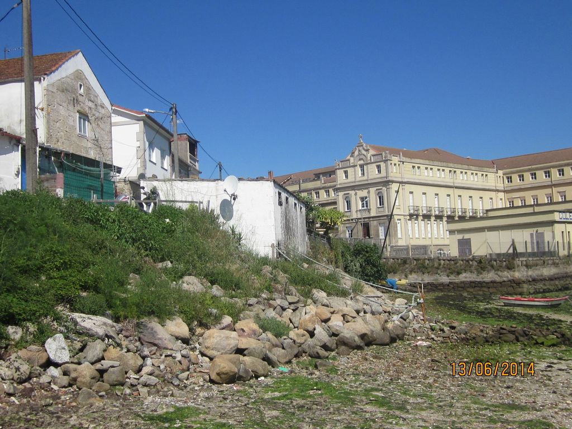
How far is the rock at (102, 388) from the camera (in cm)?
957.8
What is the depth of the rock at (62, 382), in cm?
942.2
